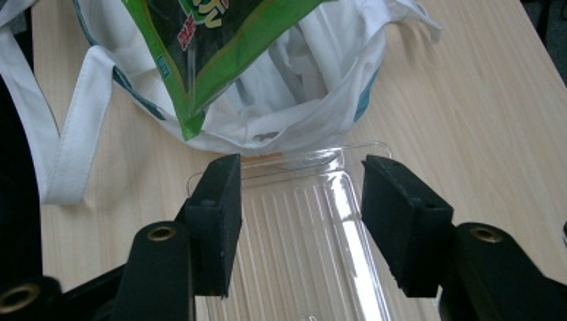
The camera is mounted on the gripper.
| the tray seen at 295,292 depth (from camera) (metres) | 0.279 |
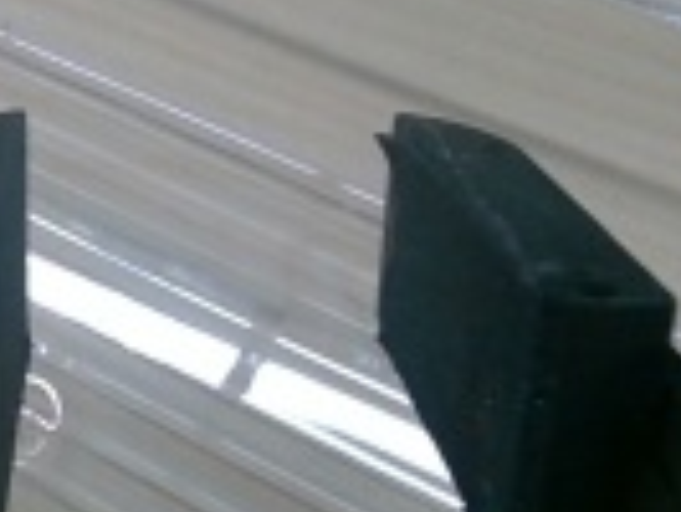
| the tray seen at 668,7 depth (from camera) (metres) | 0.274 |
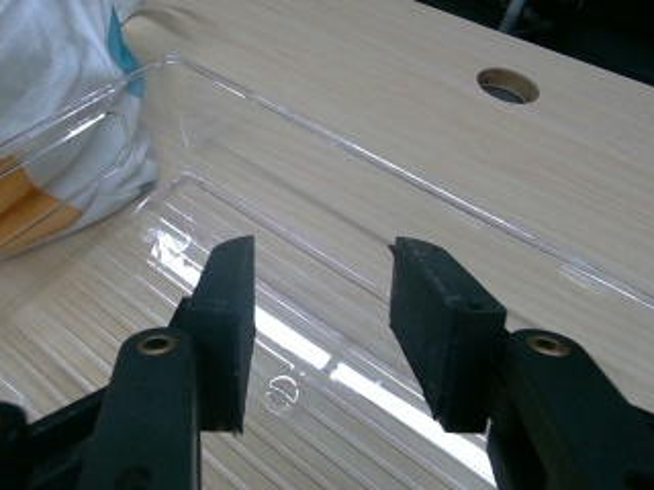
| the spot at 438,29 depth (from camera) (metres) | 0.412 |
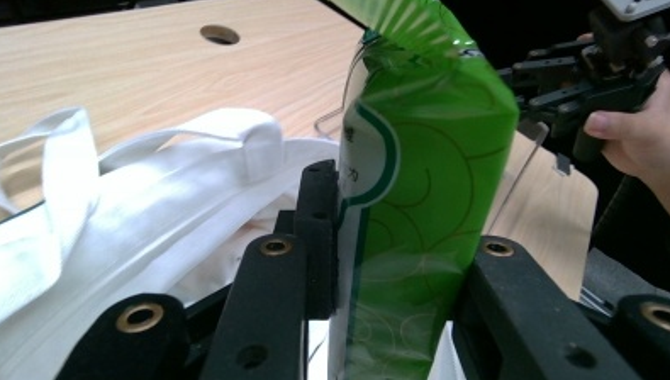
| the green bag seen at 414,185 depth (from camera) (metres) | 0.065 |
